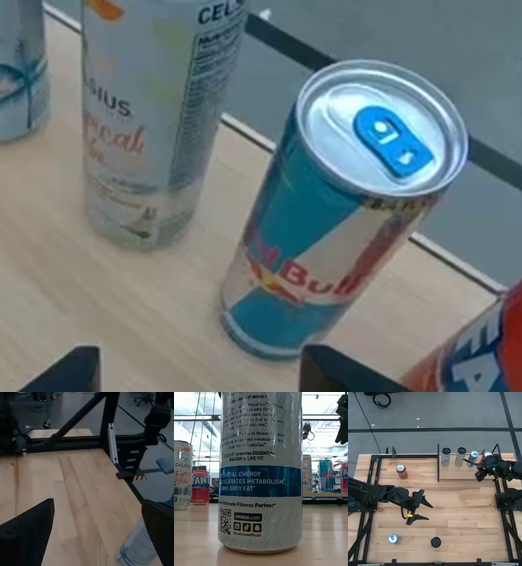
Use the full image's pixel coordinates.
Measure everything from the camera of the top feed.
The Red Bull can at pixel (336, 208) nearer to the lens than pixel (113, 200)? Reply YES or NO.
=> YES
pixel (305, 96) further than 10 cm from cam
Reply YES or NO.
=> YES
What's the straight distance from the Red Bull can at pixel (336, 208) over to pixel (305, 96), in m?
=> They're about 0.036 m apart.
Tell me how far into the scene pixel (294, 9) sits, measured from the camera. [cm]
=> Its depth is about 178.2 cm.
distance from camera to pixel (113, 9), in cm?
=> Approximately 20.1 cm.
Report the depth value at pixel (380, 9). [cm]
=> Close to 185.3 cm.
